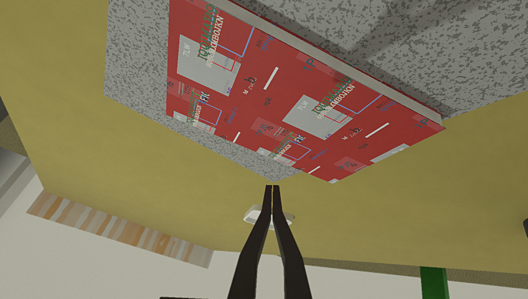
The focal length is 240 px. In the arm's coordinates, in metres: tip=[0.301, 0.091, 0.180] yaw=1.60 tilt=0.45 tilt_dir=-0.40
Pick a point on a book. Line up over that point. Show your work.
Book: at (284, 93)
Spot straight below the gripper: (293, 101)
Gap right in the picture ≈ -0.009 m
Gap up in the picture ≈ 0.008 m
Picture right, in the arm's axes = (cos(yaw), sin(yaw)) = (cos(1.60), sin(1.60)) = (-0.029, 1.000)
Picture up, in the arm's axes = (-sin(yaw), cos(yaw)) = (-1.000, -0.029)
Move = gap right × picture right + gap up × picture up = -0.009 × (-0.029, 1.000) + 0.008 × (-1.000, -0.029) = (-0.008, -0.009) m
New position = tip + move = (0.301, 0.091) + (-0.008, -0.009) = (0.293, 0.082) m
Length of the move = √((-0.008)² + (-0.009)²) = 0.012 m
Lined up already (within 0.02 m)? 0.012 < 0.02, so yes
